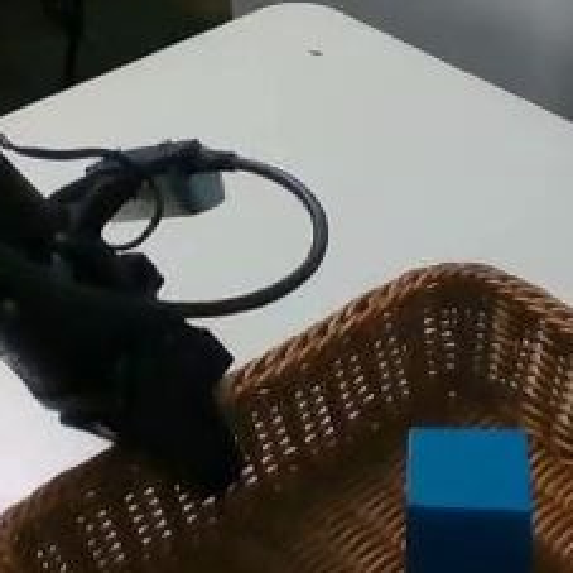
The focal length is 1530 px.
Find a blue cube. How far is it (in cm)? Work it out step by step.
Location: (470, 511)
Edges: (407, 513), (533, 513)
Size in pixels = 533 - 407 = 126 px
True size ≈ 5.0 cm
Distance from the camera = focal length · true size / size in pixels = 1530 · 5.0 / 126 = 60.7 cm
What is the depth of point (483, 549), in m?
0.63
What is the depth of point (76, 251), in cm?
59.3
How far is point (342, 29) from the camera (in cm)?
110.5
